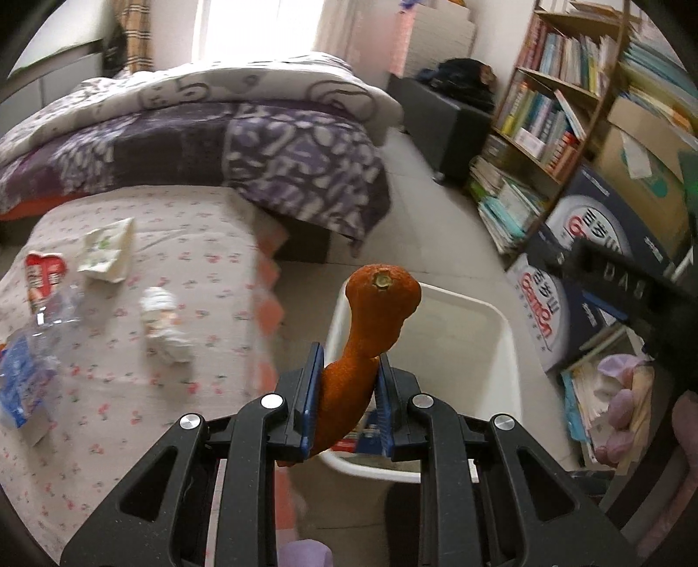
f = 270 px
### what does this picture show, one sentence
A gripper's view of a cluttered bedroom, with an orange gourd-like object held between its jaws above a white bin.

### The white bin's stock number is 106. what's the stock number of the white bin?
The white bin's stock number is 106.

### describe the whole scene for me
A black gripper is holding a curvy orange object over a white bin in a bedroom. To the left is a table with a floral cloth and some packets and crumpled items on it, with a bed behind. On the right are a bookshelf, stacked boxes and piles of books.

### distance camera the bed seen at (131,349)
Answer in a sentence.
In this image, the depth of the bed seen at (131,349) is roughly 19.8 centimeters.

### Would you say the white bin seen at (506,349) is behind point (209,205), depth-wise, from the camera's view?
no

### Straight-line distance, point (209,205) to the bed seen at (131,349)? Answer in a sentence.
Point (209,205) and the bed seen at (131,349) are 23.7 centimeters apart.

